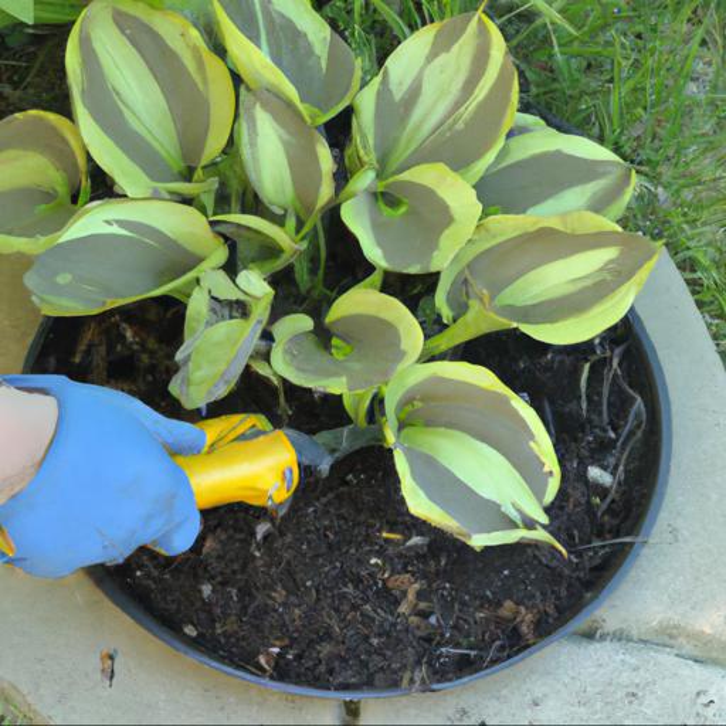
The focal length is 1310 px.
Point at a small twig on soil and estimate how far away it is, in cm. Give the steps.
Pixel: (628, 437)
Opposite edges: (600, 518), (616, 352)
Span in pixels = sqrt((616 - 600)^2 + (518 - 352)^2) = 167 px
True span ≈ 10.4 cm
Depth = focal length * true span / span in pixels = 1310 * 10.4 / 167 = 81.6 cm
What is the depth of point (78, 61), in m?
0.69
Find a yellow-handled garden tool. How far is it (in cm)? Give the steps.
Pixel: (263, 460)
Opposite edges: (187, 474), (379, 438)
Span in pixels = sqrt((379 - 187)^2 + (474 - 438)^2) = 195 px
True span ≈ 10.8 cm
Depth = focal length * true span / span in pixels = 1310 * 10.8 / 195 = 72.6 cm
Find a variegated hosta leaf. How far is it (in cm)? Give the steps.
Pixel: (548, 274)
Opposite edges: (440, 282), (652, 265)
Span in pixels = sqrt((652 - 440)^2 + (282 - 265)^2) = 213 px
True span ≈ 11.5 cm
Depth = focal length * true span / span in pixels = 1310 * 11.5 / 213 = 70.7 cm
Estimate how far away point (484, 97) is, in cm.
71.0
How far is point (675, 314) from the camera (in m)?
0.87
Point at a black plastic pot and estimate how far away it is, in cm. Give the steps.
Pixel: (574, 617)
Opposite edges: (155, 634), (665, 487)
Span in pixels = sqrt((665 - 155)^2 + (634 - 487)^2) = 531 px
True span ≈ 31.6 cm
Depth = focal length * true span / span in pixels = 1310 * 31.6 / 531 = 78.0 cm
